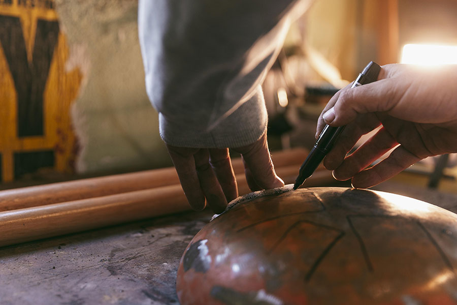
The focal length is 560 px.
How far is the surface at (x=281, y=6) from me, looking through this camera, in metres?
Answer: About 0.387 metres.
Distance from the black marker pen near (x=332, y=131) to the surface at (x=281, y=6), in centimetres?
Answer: About 14.8 centimetres.
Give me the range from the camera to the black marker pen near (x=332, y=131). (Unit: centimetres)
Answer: About 49.7 centimetres.
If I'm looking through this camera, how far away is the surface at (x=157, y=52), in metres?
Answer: About 0.408 metres.
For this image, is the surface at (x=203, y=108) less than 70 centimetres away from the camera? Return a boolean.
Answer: True
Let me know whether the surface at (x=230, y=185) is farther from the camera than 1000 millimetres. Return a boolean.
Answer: False
